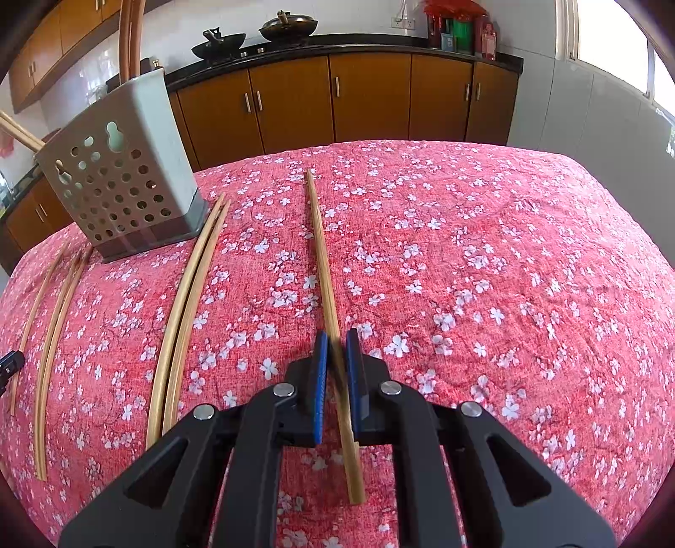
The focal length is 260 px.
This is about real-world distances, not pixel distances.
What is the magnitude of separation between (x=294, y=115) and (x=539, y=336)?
1325 mm

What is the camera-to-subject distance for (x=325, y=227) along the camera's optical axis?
0.626 ft

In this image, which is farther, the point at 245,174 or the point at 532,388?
the point at 245,174

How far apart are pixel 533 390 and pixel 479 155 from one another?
29.6 cm

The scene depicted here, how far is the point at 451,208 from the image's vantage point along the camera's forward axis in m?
0.200

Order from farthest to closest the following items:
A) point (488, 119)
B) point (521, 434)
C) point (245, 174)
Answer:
point (488, 119) → point (245, 174) → point (521, 434)

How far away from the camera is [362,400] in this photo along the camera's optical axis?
74 millimetres

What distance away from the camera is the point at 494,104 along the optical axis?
1099 mm

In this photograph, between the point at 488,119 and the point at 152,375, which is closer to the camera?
the point at 152,375

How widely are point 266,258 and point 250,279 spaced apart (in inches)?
0.80

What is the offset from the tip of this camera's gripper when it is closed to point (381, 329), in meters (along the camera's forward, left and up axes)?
(0.003, -0.022, 0.008)

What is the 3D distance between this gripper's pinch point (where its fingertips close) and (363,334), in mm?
14

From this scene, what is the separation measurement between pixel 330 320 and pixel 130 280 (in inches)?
6.74

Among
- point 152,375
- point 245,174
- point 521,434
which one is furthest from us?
point 245,174

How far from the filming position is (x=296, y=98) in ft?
3.398

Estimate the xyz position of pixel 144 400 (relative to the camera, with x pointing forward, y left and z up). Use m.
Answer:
(0.106, 0.111, -0.073)

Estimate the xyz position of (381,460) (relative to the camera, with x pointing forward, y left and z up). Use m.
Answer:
(0.090, -0.019, -0.080)

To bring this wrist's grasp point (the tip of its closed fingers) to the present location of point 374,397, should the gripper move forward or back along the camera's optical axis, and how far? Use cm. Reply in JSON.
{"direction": "back", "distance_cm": 5.2}

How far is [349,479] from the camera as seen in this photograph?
0.276 ft

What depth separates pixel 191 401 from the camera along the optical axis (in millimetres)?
109

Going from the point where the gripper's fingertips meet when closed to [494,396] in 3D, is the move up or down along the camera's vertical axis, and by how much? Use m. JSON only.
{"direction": "down", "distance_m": 0.024}

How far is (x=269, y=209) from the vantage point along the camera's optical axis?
21.1 cm

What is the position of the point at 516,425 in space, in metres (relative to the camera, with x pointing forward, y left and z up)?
(0.089, -0.087, -0.074)

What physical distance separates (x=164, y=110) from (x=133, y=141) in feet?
0.121

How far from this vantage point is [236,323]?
0.140 metres

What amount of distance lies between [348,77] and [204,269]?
125.7 cm

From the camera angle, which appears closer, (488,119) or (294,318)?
(294,318)
